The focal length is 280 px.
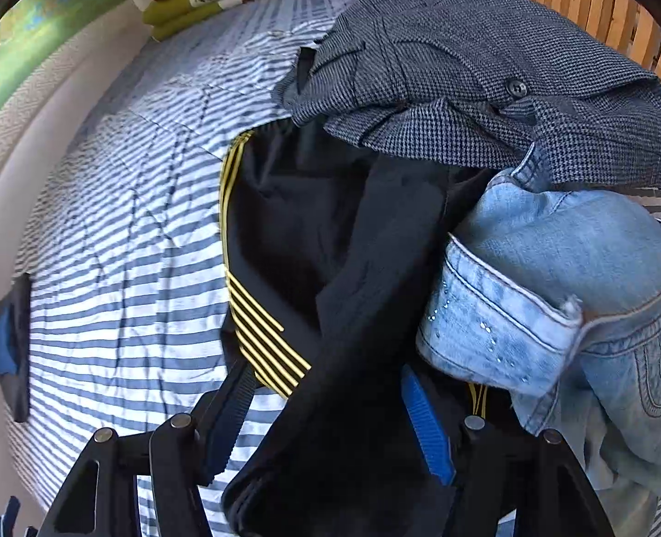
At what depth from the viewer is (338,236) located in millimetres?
168

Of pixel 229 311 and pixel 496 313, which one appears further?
pixel 229 311

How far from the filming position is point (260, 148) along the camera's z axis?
225 millimetres

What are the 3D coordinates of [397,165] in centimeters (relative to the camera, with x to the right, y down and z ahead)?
(3.9, -6.1, 15.7)

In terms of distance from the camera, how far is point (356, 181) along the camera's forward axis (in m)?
0.177

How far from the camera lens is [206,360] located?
0.205m

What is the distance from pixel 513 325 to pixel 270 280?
13.7cm

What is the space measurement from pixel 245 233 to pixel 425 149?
0.130 m

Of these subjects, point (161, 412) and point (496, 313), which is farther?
point (161, 412)

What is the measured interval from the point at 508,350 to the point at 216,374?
20.0 cm

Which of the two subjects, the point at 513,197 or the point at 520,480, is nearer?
the point at 520,480

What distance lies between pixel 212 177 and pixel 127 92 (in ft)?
2.288

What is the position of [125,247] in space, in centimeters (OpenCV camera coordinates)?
(-24.6, -3.1, 27.7)

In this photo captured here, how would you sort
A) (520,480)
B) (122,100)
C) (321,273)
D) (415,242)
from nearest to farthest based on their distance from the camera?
(520,480) → (415,242) → (321,273) → (122,100)

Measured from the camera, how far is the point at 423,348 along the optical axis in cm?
10.5

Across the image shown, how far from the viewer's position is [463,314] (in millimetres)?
88

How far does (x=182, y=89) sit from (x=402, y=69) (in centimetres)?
44.6

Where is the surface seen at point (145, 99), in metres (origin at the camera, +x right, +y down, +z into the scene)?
(-0.400, -0.384, 0.446)

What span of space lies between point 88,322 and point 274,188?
29.6 centimetres

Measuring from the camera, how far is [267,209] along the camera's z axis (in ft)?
0.647

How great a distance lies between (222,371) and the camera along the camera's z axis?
19.8cm

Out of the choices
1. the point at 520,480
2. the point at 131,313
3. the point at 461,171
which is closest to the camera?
the point at 520,480

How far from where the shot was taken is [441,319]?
0.318ft
